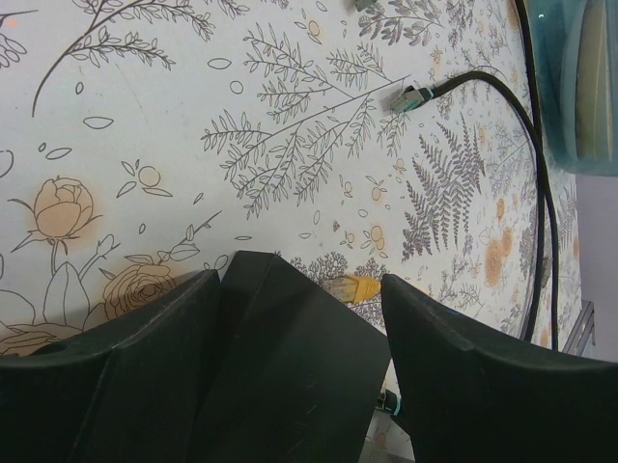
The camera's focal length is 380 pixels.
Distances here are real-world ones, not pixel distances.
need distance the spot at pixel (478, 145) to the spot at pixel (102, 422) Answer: 347 millimetres.
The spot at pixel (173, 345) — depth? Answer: 101 millimetres.
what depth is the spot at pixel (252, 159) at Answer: 166 millimetres.
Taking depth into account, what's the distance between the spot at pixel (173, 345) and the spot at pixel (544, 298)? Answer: 526 millimetres.
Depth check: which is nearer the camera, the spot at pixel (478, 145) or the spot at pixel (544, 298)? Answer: The spot at pixel (478, 145).
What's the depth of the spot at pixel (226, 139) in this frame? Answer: 157 millimetres.
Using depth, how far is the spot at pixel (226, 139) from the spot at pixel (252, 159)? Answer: 15 millimetres.
